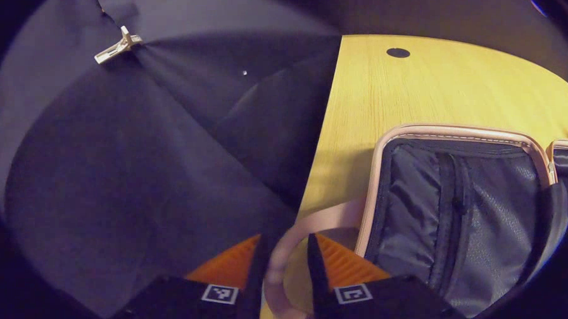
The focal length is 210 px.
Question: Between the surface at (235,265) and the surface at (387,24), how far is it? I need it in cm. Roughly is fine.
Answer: That's roughly 57 cm.

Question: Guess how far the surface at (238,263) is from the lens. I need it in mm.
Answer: About 100 mm.

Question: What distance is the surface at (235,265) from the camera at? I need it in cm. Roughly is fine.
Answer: About 10 cm from the camera.

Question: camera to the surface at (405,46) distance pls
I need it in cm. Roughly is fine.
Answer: Close to 33 cm.

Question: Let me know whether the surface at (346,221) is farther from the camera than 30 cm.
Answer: Nope

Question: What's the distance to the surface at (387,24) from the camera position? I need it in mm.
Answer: Maybe 339 mm.

